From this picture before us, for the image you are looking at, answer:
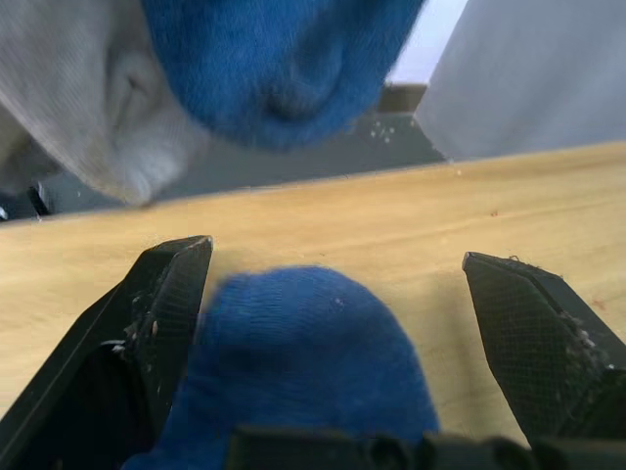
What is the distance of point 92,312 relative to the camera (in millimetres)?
64

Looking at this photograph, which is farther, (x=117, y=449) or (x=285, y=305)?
(x=285, y=305)

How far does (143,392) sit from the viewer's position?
2.53 inches

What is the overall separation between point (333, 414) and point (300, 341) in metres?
0.02

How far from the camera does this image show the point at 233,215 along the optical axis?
12.4 centimetres

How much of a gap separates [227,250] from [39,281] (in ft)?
0.17

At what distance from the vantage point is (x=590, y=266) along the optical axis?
13.2 cm

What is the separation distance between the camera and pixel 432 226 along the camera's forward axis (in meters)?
0.13

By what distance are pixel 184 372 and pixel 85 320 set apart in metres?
0.03

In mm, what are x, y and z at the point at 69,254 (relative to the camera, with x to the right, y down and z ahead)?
(-69, 6, 109)

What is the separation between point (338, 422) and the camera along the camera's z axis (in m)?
0.09

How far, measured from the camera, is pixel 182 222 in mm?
119

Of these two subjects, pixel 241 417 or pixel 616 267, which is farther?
pixel 616 267

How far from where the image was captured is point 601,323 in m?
0.07

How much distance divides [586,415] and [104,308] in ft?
0.27

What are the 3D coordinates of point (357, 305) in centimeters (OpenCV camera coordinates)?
(1.2, 1.9, 10.3)

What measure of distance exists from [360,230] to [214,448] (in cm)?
7.7

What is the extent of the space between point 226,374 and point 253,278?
0.03 m

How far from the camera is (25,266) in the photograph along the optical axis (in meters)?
0.10

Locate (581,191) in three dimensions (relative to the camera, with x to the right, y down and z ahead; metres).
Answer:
(0.108, -0.017, 0.152)

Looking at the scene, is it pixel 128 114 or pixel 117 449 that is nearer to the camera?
pixel 117 449
